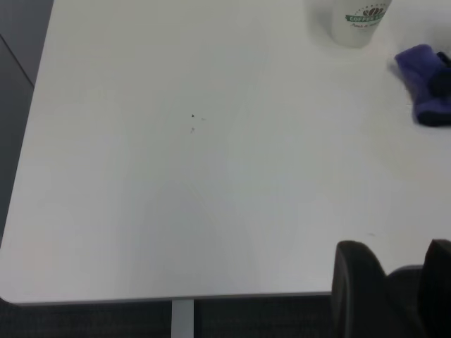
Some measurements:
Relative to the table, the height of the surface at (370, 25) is 0.042 meters.
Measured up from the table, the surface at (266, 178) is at 0.000 meters.
